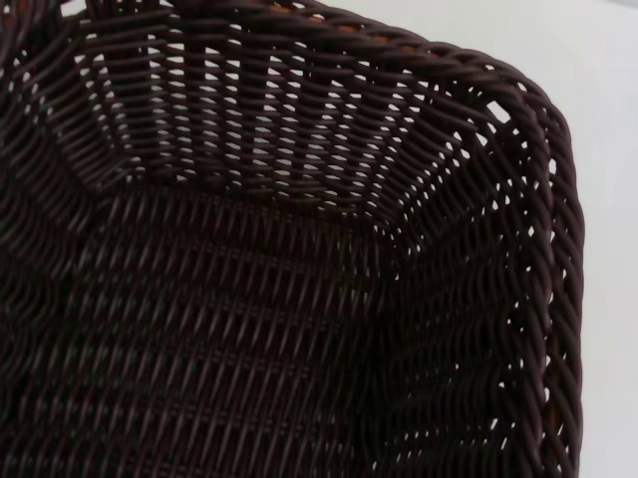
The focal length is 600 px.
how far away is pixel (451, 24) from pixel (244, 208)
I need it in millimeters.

About 190 mm.

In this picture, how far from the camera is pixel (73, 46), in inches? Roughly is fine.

I'd estimate 9 in.

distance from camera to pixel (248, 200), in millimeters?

Depth: 290 mm.

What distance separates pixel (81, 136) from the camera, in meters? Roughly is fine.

Maybe 0.25 m.

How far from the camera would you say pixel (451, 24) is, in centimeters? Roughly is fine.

The depth is 38 cm.

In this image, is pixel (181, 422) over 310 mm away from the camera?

no

